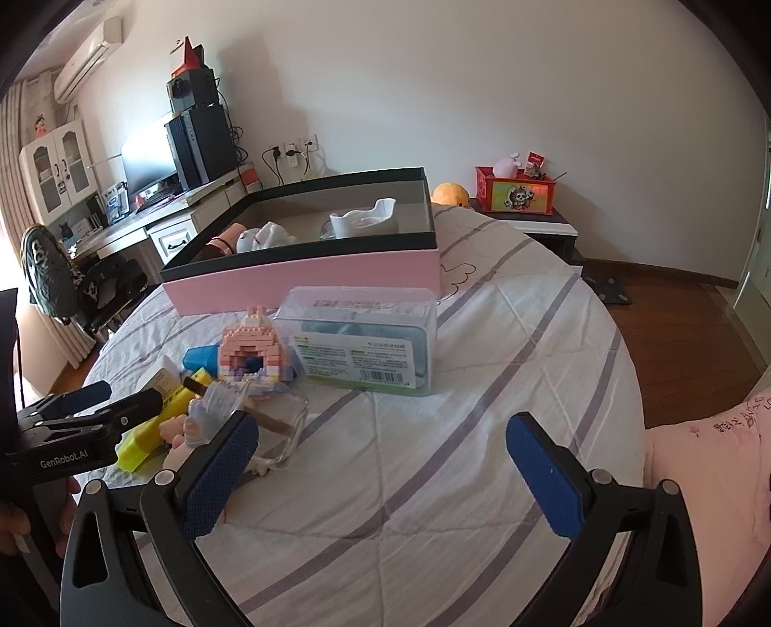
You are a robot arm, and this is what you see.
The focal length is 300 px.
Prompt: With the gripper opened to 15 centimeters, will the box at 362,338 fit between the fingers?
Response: yes

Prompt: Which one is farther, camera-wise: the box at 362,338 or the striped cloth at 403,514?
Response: box

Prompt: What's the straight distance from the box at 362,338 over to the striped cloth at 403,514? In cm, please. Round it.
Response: 9

